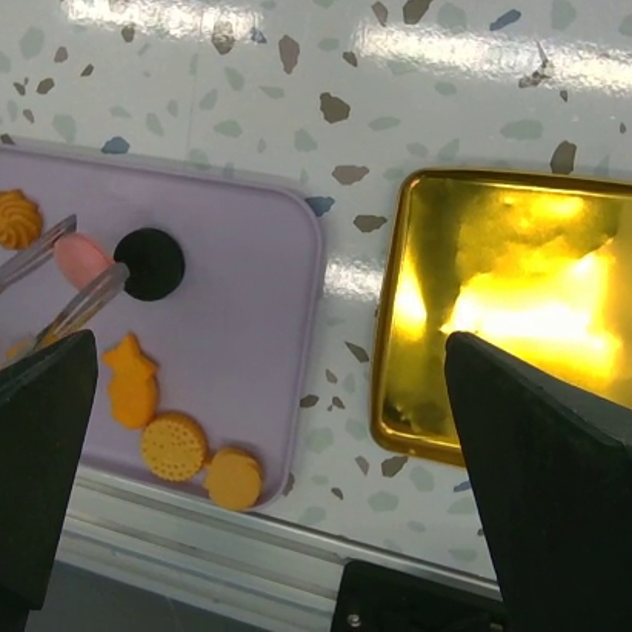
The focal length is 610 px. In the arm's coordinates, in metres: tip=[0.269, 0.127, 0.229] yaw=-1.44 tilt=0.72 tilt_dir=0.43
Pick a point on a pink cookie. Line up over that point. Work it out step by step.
Pink cookie: at (80, 259)
Spot straight below the gripper: (365, 234)
Offset right in the picture ≈ -0.166 m
Offset up in the picture ≈ -0.015 m
Picture right, in the arm's axes = (cos(yaw), sin(yaw)) = (cos(-1.44), sin(-1.44)) = (0.130, -0.991)
Picture up, in the arm's axes = (-sin(yaw), cos(yaw)) = (0.991, 0.130)
Move = offset right × picture right + offset up × picture up = -0.166 × (0.130, -0.991) + (-0.015) × (0.991, 0.130) = (-0.036, 0.163) m
Goal = tip + move = (0.269, 0.127) + (-0.036, 0.163) = (0.233, 0.290) m
Distance to move = √((-0.036)² + 0.163²) = 0.167 m
Lined up to begin with (within 0.02 m)? 0.167 ≥ 0.02, so no
